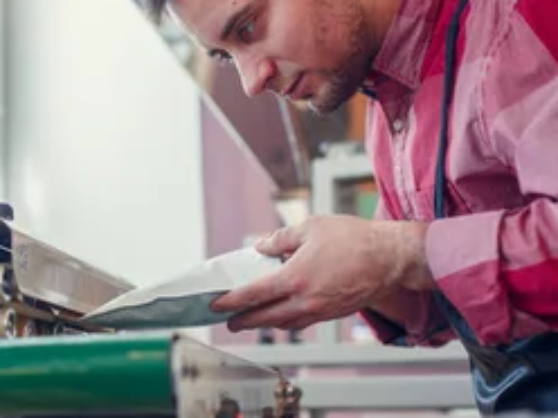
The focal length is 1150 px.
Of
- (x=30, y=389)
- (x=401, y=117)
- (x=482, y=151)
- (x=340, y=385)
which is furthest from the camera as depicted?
(x=340, y=385)

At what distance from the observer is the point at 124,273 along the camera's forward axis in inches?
91.4

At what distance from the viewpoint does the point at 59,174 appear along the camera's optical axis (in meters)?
2.39

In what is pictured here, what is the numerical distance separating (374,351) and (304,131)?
410 mm

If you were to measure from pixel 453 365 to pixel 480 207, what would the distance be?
3.65 feet

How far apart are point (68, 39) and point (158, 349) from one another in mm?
1798

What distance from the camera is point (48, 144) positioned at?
7.93ft

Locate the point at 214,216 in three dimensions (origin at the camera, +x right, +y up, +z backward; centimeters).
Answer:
(-13, -2, -235)

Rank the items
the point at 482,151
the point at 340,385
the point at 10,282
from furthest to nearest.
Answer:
the point at 340,385, the point at 482,151, the point at 10,282

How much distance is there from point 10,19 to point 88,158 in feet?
1.24

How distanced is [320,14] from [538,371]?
44 centimetres

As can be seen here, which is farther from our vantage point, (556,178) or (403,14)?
(403,14)

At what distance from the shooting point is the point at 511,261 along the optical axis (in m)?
0.97

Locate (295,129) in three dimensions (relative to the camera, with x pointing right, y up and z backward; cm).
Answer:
(3, 14, -205)

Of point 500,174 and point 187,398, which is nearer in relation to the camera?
point 187,398

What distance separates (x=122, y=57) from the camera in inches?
94.2

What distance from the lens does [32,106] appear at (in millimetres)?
2441

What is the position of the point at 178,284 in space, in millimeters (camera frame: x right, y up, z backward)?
(-87, -65, -993)

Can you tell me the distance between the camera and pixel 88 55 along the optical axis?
95.1 inches

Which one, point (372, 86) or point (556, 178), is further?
point (372, 86)

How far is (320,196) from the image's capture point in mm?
2100

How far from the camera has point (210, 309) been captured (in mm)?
1007

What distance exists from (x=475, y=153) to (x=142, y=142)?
1333 millimetres
